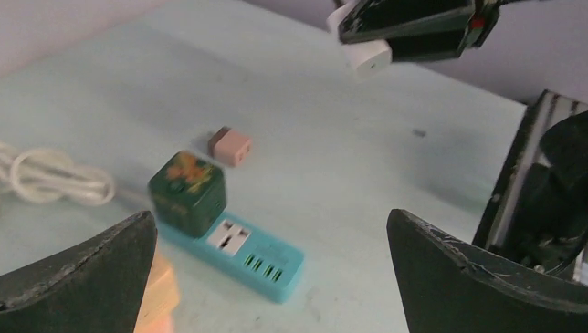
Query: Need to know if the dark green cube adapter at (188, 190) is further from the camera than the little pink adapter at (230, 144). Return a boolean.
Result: false
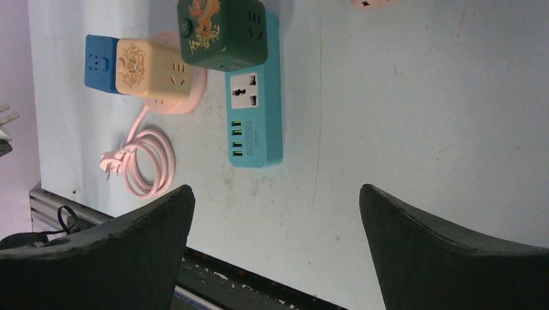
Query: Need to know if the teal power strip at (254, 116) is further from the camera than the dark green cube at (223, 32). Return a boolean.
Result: true
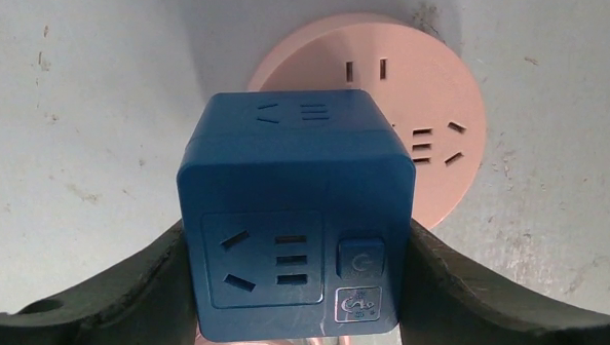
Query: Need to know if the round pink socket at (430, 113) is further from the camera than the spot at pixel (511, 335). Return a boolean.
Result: true
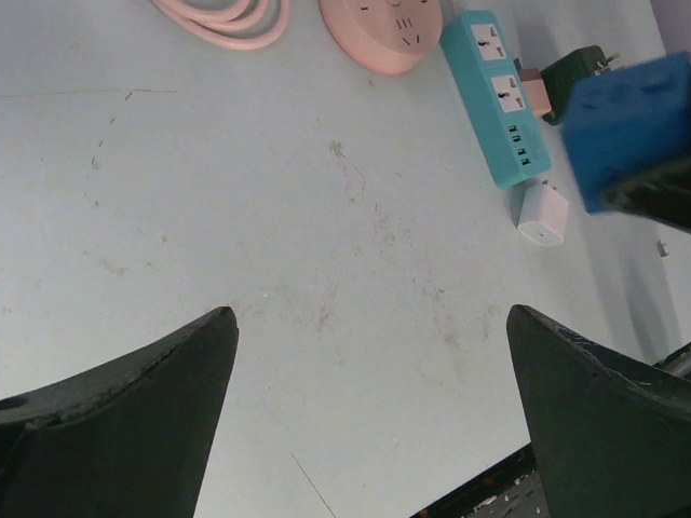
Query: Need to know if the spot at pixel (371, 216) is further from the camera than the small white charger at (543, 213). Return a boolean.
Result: false
